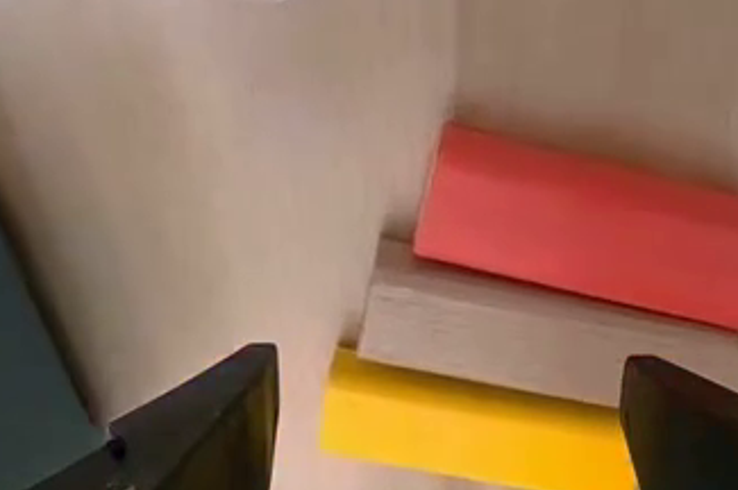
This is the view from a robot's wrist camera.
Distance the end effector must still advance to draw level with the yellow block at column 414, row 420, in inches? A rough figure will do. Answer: 2 in more.
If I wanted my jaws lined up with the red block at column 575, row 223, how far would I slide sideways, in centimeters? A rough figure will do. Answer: Approximately 2 cm to the right.
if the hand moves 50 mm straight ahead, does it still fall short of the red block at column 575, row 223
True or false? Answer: false
